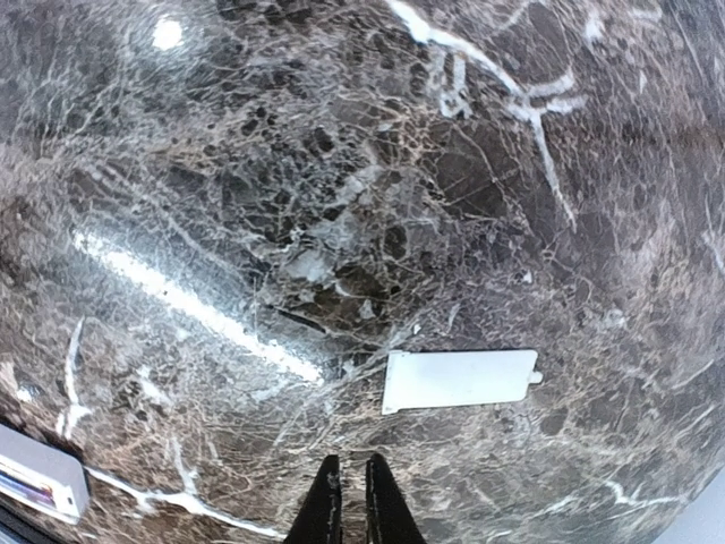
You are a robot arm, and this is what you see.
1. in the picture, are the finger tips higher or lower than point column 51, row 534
higher
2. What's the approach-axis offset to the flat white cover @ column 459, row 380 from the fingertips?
49 mm
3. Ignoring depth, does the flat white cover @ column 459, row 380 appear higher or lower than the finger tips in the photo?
higher
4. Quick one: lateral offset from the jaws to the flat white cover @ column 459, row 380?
right: 41 mm
